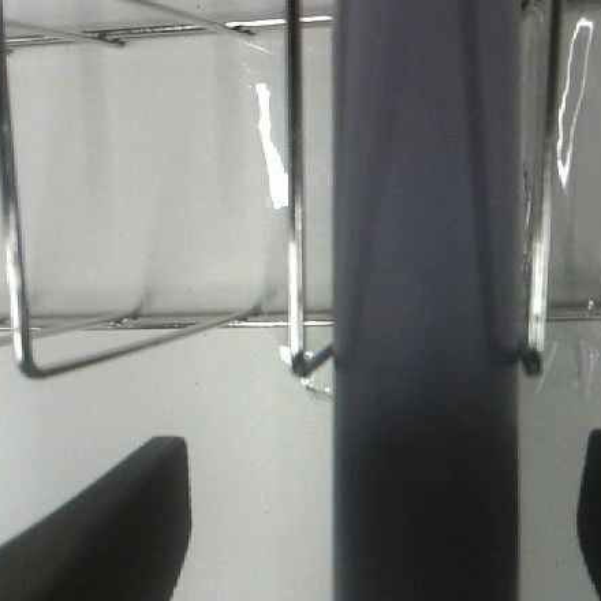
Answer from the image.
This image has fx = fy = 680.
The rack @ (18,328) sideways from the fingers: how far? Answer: 11.0 centimetres left
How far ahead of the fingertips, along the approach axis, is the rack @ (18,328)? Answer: roughly 9.7 centimetres
